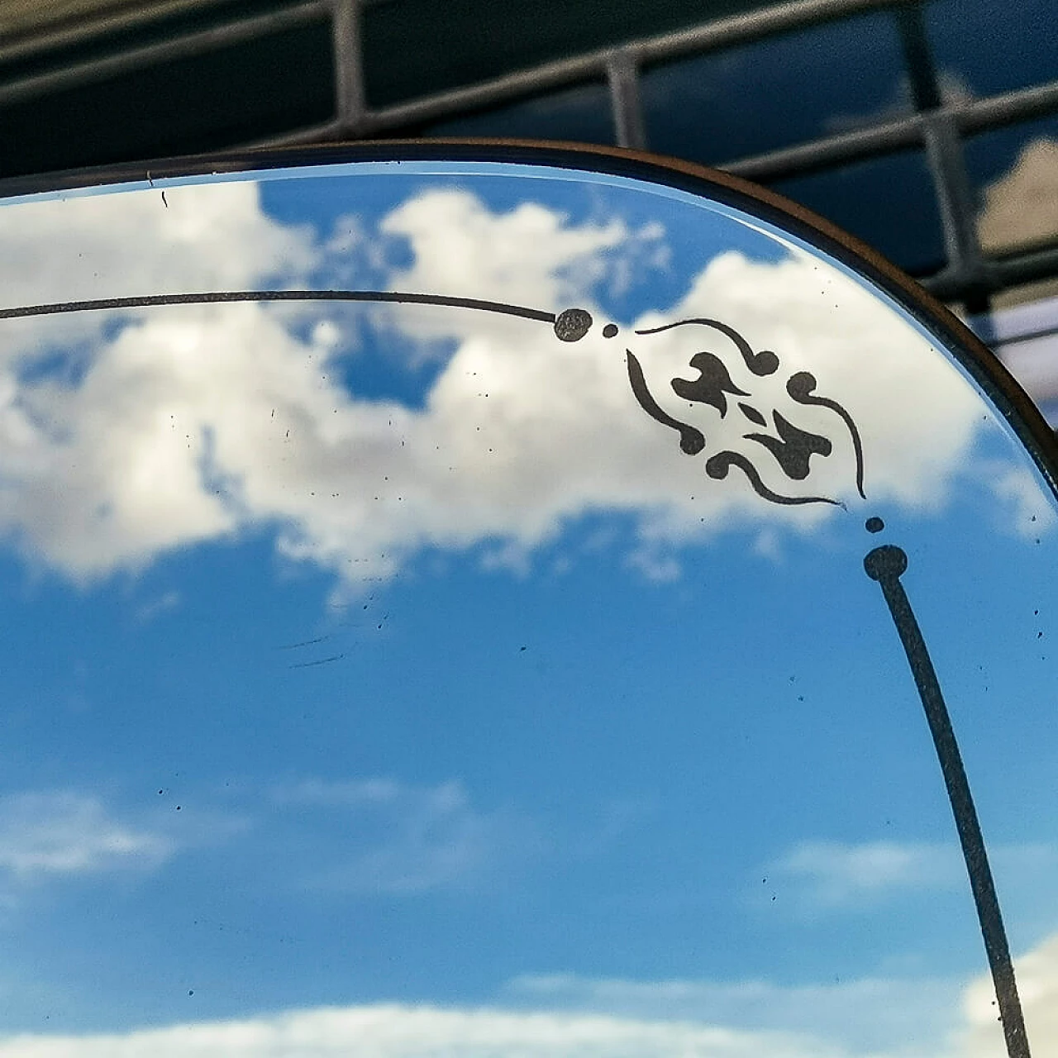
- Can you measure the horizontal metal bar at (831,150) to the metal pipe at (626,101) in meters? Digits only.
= 0.16
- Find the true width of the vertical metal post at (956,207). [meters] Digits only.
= 0.02
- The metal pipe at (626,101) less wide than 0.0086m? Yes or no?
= no
